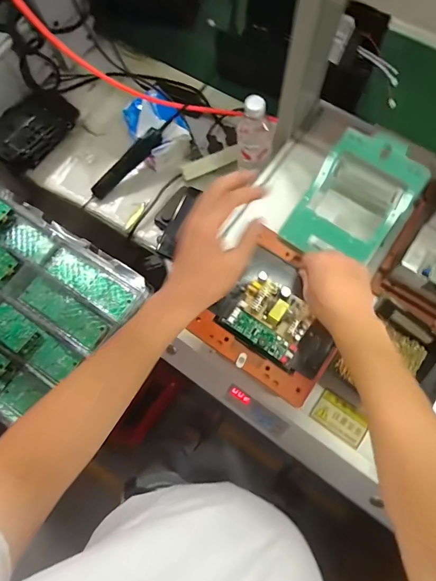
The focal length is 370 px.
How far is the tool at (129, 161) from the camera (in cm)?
83.6
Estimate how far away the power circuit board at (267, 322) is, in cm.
52.6
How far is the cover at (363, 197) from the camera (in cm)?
54.7
